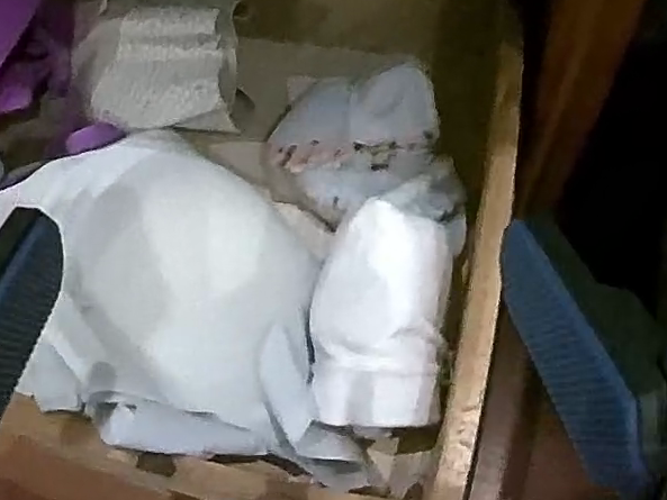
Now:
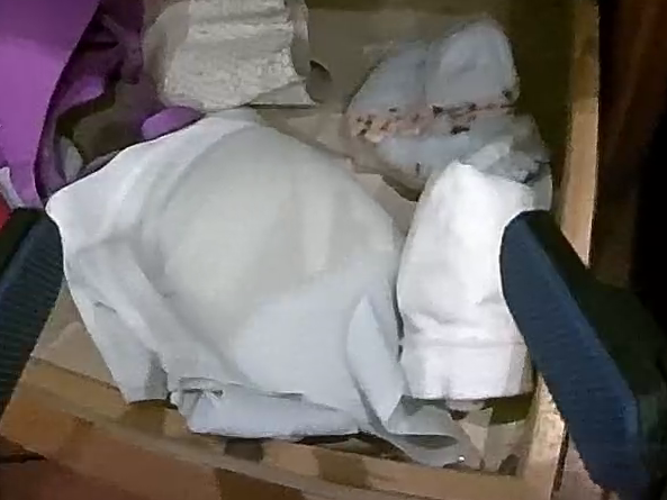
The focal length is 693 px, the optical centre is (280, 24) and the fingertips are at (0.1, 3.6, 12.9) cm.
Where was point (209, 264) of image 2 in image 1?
[127, 282]
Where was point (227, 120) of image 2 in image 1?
[151, 141]
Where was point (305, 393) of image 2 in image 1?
[216, 413]
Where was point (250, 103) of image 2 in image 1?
[174, 126]
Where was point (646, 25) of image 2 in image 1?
[569, 78]
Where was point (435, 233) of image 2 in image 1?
[351, 264]
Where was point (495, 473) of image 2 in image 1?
out of view
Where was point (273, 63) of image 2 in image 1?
[201, 88]
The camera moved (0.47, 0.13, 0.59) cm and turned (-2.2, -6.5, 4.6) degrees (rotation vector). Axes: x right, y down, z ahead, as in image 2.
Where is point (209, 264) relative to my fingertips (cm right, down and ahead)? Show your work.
In image 1: (127, 282)
Lens distortion: too large to triangulate
Depth by eye ≈ 25.7 cm
Right of the camera ≈ -2.8 cm
Down from the camera ≈ 9.4 cm
From the fingertips = (right, down, depth) - fingertips = (-2.8, 9.4, 25.7) - (0.1, 3.6, 12.9) = (-2.9, 5.8, 12.8) cm
Between the fingers? no
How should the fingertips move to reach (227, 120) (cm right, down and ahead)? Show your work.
In image 1: (151, 141)
Lens distortion: too large to triangulate
Depth by eye ≈ 31.2 cm
Right of the camera = (x - centre x) * depth / focal length = (227 - 280) * 31.2 / 693 = -2.4 cm
Down from the camera = (y - centre y) * depth / focal length = (120 - 24) * 31.2 / 693 = 4.3 cm
From the fingertips = (right, down, depth) - fingertips = (-2.4, 4.3, 31.2) - (0.1, 3.6, 12.9) = (-2.5, 0.7, 18.3) cm
Between the fingers? no
